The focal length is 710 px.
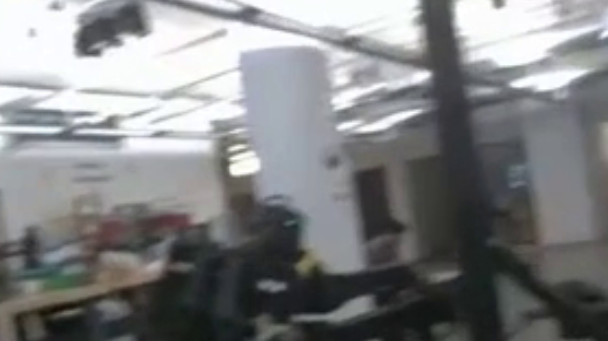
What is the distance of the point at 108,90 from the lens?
4.93 m

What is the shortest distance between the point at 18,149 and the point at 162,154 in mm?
951

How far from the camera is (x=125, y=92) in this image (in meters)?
4.96

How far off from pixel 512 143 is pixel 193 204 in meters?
2.21

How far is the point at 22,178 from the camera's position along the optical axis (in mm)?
4701

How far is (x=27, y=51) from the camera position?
4.68 m

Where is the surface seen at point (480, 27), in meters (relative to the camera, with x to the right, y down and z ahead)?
(1.143, -0.916, 4.714)

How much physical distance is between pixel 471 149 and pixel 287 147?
3374 millimetres

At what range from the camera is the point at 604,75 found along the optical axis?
176.56 inches

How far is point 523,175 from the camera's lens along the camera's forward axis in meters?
4.52

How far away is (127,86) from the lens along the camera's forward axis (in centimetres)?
495.2

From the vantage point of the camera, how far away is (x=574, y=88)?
4518 mm

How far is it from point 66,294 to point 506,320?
294.3 cm

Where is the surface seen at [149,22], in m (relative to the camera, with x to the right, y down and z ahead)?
(-0.945, -0.892, 4.517)

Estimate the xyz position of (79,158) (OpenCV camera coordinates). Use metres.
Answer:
(-1.521, -0.070, 4.899)

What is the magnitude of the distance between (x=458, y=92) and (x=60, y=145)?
442.3cm

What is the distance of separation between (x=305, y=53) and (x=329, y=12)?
507 millimetres

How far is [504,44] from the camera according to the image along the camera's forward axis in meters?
4.68
